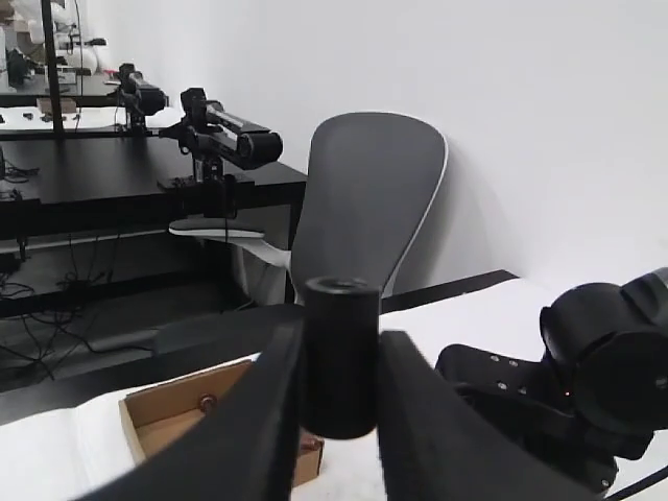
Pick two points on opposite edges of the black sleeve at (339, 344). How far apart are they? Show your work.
Actual size ~ 3.4 cm
Opposite edges: (339, 438), (340, 278)
Apparent size = sqrt((340 - 339)**2 + (438 - 278)**2) = 160 px
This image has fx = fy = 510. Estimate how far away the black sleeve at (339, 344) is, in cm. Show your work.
Depth = focal length * actual size / apparent size = 510 * 3.4 / 160 = 10.8 cm
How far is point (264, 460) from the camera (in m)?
0.07
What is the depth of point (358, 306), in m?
0.11
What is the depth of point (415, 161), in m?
1.07
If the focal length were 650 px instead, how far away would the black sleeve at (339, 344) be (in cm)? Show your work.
Depth = focal length * actual size / apparent size = 650 * 3.4 / 160 = 13.8 cm
